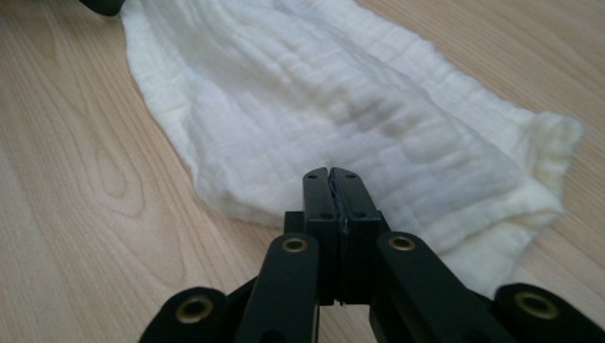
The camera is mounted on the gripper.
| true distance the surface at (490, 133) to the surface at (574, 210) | 47mm |
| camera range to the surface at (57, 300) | 117mm |
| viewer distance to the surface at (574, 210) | 131mm |
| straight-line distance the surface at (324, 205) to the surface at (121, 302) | 90mm |
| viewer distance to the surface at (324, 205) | 84mm |
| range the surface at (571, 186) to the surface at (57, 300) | 217mm |
